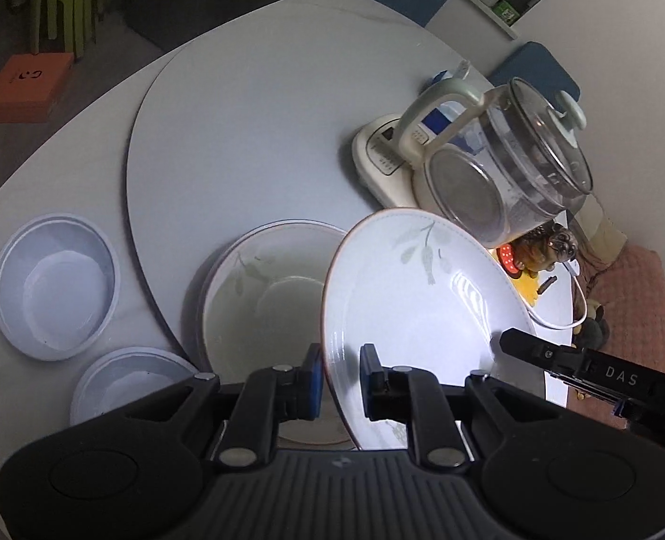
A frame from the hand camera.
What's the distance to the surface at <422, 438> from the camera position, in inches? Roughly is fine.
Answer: about 3in
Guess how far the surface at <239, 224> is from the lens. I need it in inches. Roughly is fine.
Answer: about 13in
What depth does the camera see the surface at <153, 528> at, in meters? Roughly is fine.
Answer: about 0.04m
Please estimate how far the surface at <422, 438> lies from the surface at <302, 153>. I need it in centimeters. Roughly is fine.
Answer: about 39cm
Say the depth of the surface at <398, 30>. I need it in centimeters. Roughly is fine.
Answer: about 73cm
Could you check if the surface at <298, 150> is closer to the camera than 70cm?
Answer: yes
